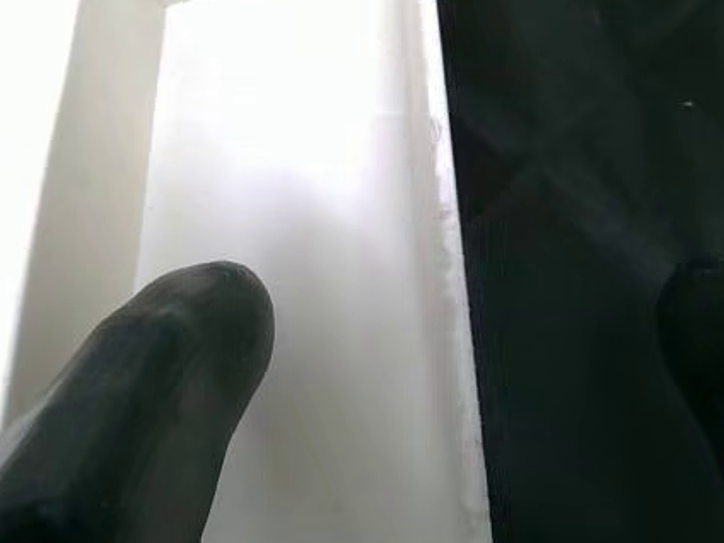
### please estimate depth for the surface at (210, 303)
82 millimeters

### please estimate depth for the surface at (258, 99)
159 millimeters

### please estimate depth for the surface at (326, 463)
119 millimeters

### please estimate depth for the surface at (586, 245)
124 millimeters

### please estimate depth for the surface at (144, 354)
68 millimeters

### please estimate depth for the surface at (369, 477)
114 millimeters

